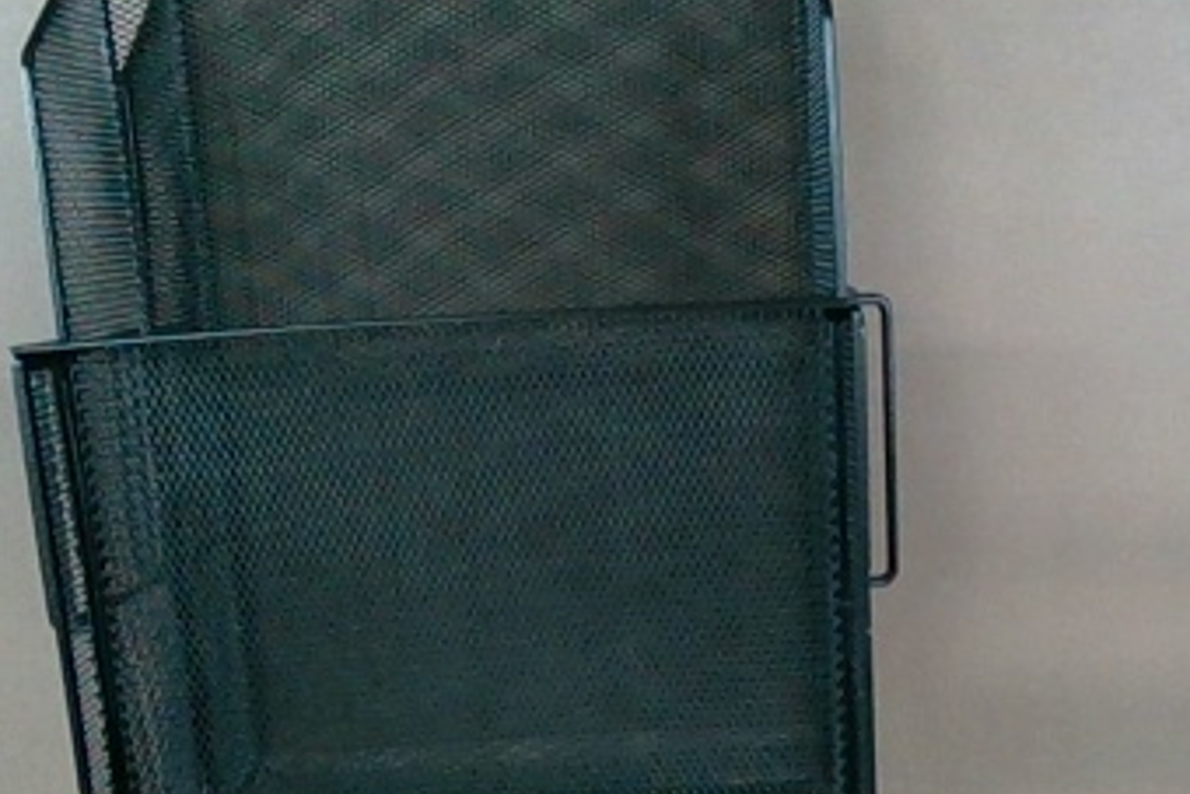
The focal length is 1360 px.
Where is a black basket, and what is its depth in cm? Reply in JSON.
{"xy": [449, 397], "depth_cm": 54.1}
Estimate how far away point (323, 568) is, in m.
0.553
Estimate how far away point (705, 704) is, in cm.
56.4
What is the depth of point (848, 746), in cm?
44.5
